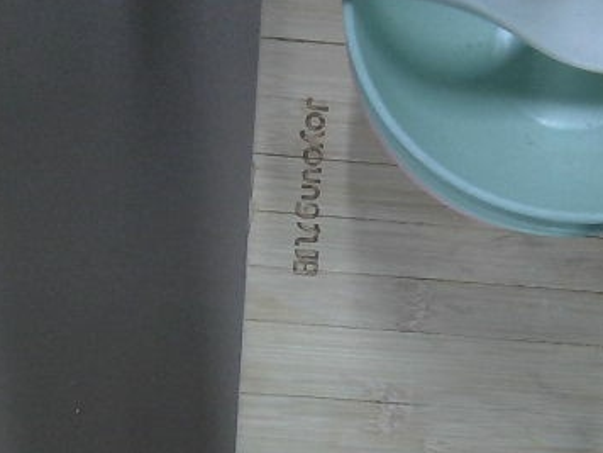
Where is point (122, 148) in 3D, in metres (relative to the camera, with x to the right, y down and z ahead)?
(-0.073, -0.031, 0.333)

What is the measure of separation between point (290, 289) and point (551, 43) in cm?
14.0

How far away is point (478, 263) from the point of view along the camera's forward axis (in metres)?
0.315

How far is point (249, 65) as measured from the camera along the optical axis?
0.327 m

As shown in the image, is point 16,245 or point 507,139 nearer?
point 507,139

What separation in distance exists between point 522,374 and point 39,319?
20.4 centimetres

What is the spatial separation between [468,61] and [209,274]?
0.140 m

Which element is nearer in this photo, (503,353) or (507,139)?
(507,139)

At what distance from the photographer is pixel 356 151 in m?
0.316

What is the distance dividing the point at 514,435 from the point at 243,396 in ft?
0.376

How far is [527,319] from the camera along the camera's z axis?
12.37 inches

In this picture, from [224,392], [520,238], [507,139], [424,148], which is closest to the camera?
[424,148]

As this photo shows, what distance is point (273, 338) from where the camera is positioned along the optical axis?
1.054 ft

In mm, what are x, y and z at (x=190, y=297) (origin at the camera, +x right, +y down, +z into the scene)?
(-46, 30, 334)

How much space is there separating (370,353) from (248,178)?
0.289 feet

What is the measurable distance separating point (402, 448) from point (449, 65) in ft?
0.521

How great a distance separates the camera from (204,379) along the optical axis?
1.100 ft

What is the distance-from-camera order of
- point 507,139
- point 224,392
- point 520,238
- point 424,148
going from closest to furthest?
point 424,148, point 507,139, point 520,238, point 224,392

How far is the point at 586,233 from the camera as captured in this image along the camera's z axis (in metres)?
0.214

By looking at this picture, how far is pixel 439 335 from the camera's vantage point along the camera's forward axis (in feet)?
1.040

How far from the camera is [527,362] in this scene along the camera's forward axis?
0.315m

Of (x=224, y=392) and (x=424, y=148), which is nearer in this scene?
(x=424, y=148)

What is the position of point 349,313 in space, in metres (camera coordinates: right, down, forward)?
(0.020, 0.035, 0.319)
